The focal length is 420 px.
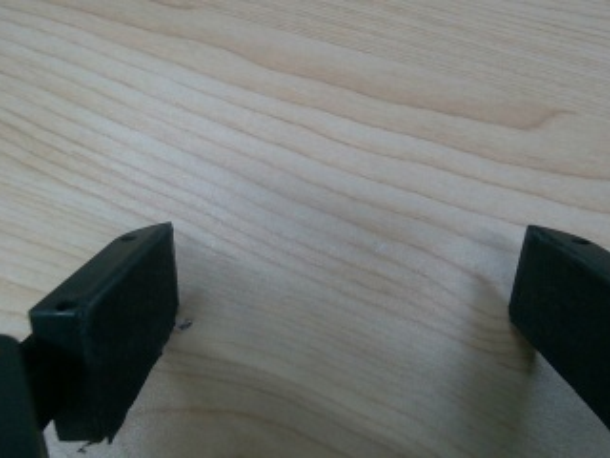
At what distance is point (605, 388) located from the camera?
0.217 feet

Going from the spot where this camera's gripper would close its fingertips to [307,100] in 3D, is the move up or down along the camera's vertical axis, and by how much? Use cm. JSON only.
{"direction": "up", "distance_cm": 4.8}

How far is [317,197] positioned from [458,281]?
44 millimetres

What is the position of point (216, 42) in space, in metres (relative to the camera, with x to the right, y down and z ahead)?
(-0.031, -0.065, 0.145)

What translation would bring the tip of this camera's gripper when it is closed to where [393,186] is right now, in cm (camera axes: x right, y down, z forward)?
(1.7, -1.9, 0.6)

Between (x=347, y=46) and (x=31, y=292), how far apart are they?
0.402 ft

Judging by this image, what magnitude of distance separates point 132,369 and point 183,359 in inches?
1.09

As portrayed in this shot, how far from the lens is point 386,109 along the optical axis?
13.1cm

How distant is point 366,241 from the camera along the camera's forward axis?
0.365ft

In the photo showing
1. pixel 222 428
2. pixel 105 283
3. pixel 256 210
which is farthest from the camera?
pixel 256 210

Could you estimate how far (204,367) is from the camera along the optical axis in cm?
9.7

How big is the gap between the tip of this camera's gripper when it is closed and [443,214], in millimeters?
32

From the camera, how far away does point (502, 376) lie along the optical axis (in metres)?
0.10

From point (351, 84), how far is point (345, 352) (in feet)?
0.28

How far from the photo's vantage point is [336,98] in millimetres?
133

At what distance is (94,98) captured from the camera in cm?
13.4

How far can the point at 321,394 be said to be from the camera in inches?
3.71

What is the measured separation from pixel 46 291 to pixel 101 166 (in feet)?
0.13

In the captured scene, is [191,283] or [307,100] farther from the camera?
[307,100]

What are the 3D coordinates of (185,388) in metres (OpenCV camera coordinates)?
(-0.028, 0.037, 0.095)

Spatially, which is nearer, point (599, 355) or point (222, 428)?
point (599, 355)

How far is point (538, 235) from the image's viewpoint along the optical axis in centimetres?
8.2

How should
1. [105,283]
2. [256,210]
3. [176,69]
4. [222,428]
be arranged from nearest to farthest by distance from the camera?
[105,283], [222,428], [256,210], [176,69]

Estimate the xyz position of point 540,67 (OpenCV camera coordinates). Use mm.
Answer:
(79, -54, 138)

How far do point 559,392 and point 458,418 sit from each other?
2.5 centimetres

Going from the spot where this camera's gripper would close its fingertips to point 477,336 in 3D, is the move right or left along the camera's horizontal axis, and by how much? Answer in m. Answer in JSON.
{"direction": "right", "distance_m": 0.033}

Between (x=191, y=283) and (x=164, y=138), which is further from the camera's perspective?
(x=164, y=138)
